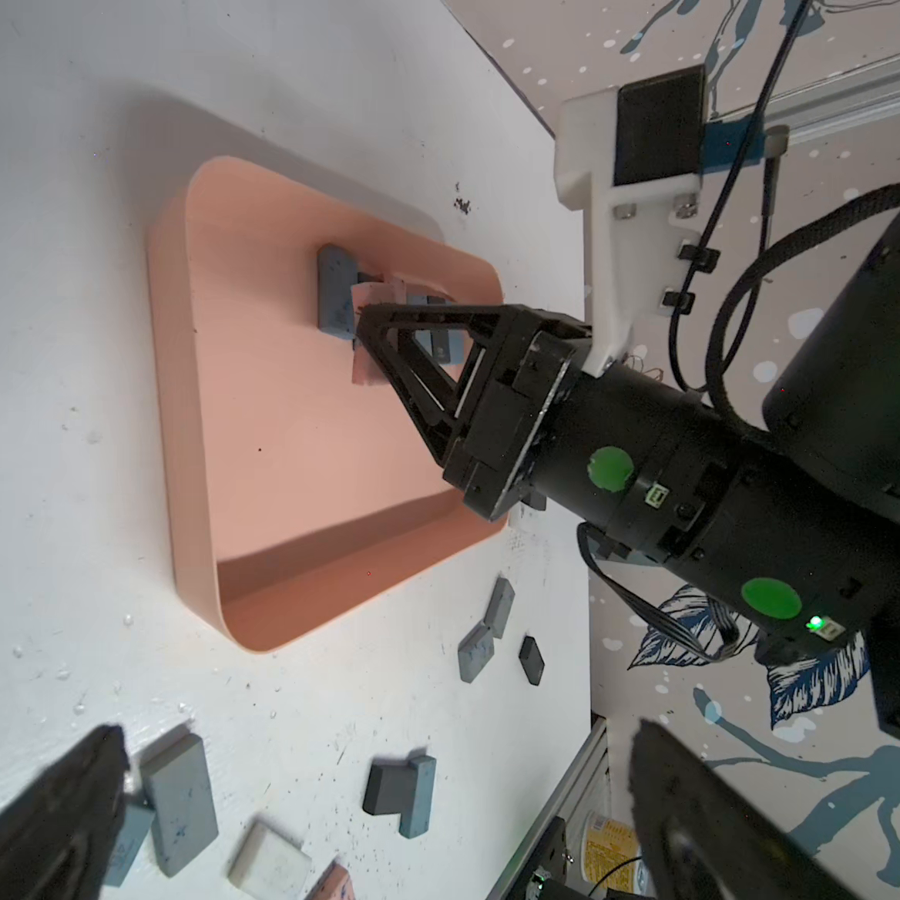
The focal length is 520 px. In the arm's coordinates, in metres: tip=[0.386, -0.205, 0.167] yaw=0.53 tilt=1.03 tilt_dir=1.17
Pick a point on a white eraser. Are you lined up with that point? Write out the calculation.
White eraser: pixel (272, 868)
Spot straight below the gripper: (38, 626)
Error right in the picture: about 0.105 m
Error up in the picture: about -0.129 m
Picture right, in the arm's axes = (cos(yaw), sin(yaw)) = (cos(0.53), sin(0.53)) = (0.863, 0.506)
Picture up, in the arm's axes = (-sin(yaw), cos(yaw)) = (-0.506, 0.863)
Move = error right * picture right + error up * picture up = 0.105 * (0.863, 0.506) + (-0.129) * (-0.506, 0.863) = (0.156, -0.058) m
Goal = tip + move = (0.386, -0.205) + (0.156, -0.058) = (0.542, -0.263) m
Length of the move = sqrt(0.156^2 + (-0.058)^2) = 0.166 m
Lined up (within 0.02 m)? 0.166 >= 0.02, so no
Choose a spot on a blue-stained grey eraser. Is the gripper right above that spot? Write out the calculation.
Blue-stained grey eraser: pixel (174, 772)
Spot straight below the gripper: (38, 626)
Error right in the picture: about 0.050 m
Error up in the picture: about -0.064 m
Picture right, in the arm's axes = (cos(yaw), sin(yaw)) = (cos(0.53), sin(0.53)) = (0.863, 0.506)
Picture up, in the arm's axes = (-sin(yaw), cos(yaw)) = (-0.506, 0.863)
Move = error right * picture right + error up * picture up = 0.050 * (0.863, 0.506) + (-0.064) * (-0.506, 0.863) = (0.076, -0.030) m
Goal = tip + move = (0.386, -0.205) + (0.076, -0.030) = (0.462, -0.235) m
Length of the move = sqrt(0.076^2 + (-0.030)^2) = 0.082 m
Lined up (within 0.02 m)? 0.082 >= 0.02, so no
